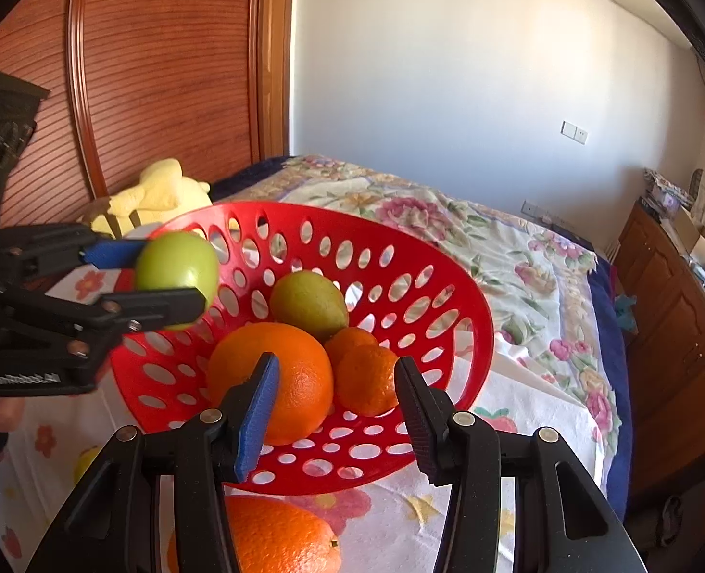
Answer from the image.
Identify the one closer to the camera: the spot at column 543, row 416 or the spot at column 225, row 181.
=> the spot at column 543, row 416
Could you estimate how far the spot at column 417, row 139 is from the camera, in inches?
=> 68.7 inches
Which of these is closer to the viewer: the spot at column 522, row 145 or the spot at column 94, row 394?
=> the spot at column 94, row 394
What's the camera's distance to the spot at column 506, row 197, in inches?
=> 66.8 inches
What's the z-distance of the spot at column 89, row 317 from the camera, in inches?
=> 3.0 inches
Give an estimate of the distance between the spot at column 417, row 139 and the spot at column 225, row 181. Use inches.
=> 51.4 inches
Say how far the spot at column 543, row 416 is from the spot at column 506, row 197. Use inches.
=> 72.4 inches
